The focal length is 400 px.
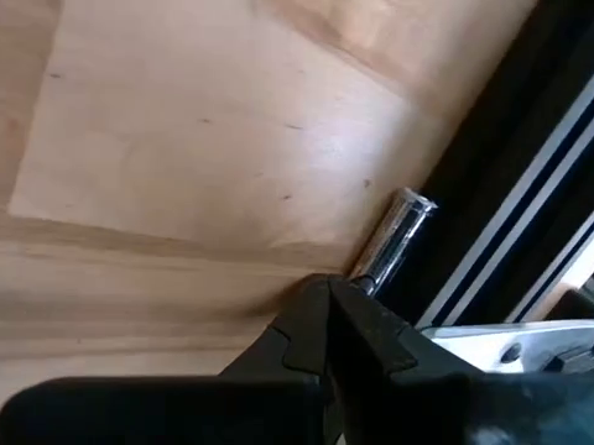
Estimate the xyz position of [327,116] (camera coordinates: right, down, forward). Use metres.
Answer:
(0.006, -0.022, 0.083)

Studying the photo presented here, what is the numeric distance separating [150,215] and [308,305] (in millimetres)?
36

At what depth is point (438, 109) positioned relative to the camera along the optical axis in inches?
3.89

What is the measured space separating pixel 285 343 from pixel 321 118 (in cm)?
4.5

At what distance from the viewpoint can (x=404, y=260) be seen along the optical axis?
0.12 m

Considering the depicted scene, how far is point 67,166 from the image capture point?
0.06 m

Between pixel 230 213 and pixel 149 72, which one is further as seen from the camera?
pixel 230 213

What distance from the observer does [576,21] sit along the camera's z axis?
0.322 feet

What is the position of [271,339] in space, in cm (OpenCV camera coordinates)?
(-0.4, 2.0, 6.9)

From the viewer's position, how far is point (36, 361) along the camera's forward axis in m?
0.08

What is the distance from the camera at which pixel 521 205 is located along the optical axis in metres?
0.11

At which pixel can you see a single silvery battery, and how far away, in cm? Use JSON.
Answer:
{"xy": [394, 245], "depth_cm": 10.9}

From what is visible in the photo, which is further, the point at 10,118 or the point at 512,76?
the point at 512,76

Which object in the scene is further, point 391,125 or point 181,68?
point 391,125

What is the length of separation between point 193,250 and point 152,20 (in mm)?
43

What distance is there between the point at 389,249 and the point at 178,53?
2.86 inches

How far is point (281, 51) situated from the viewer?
70mm

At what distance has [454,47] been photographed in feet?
0.30
